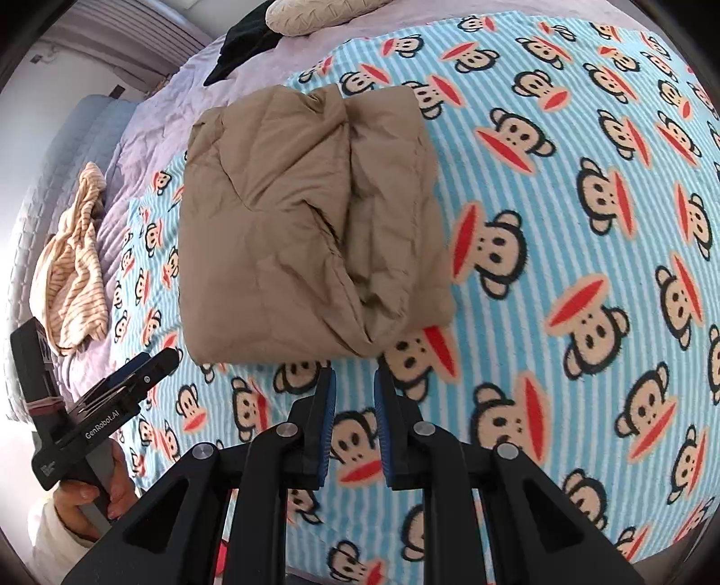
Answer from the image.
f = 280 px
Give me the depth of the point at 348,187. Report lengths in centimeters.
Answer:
19 centimeters
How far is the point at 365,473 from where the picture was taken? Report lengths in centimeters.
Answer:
23 centimeters
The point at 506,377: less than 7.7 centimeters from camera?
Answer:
no
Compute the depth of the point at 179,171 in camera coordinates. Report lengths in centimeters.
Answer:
46 centimeters
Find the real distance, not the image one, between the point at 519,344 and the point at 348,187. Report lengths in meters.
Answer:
0.18 meters
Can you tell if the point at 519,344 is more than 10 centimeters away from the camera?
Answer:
yes
